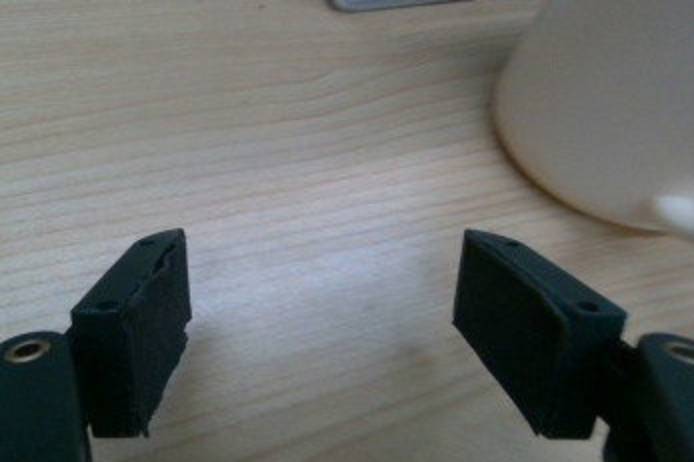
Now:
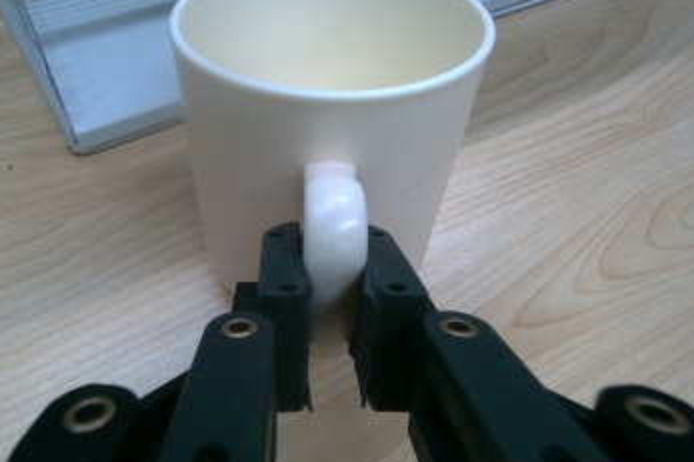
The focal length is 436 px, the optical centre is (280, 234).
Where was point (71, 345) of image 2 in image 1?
[355, 197]
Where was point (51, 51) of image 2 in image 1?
out of view
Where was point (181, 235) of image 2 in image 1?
[465, 114]
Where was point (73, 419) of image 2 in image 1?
on the gripper
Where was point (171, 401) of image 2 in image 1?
on the gripper
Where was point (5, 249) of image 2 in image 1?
[267, 85]
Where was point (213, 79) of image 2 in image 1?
out of view
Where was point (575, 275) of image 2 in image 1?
out of view
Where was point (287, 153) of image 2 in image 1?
out of view
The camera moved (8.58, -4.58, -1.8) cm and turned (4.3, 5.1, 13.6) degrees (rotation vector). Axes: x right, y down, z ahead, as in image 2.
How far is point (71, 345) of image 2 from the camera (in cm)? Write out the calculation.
Same point in image 1: (355, 197)
Lens distortion: small
Corrected for the turn = (355, 197) rotated by (-4.3, -5.1, -13.6) degrees = (309, 218)
Shift in x = 309 − 71 = 238 px
Pixels from centre = 309 − 280 = 29 px
Depth = (focal length × move right − pixels from centre × move ahead) / shift = (436 × 8.58 − 29 × (-1.8)) / 238 = (3740.88 − (-52.2)) / 238 = 3793.08 / 238 = 15.9 cm
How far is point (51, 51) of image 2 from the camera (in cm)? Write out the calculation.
Same point in image 1: out of view, so can't triangulate
Depth by eye ≈ 24.5 cm
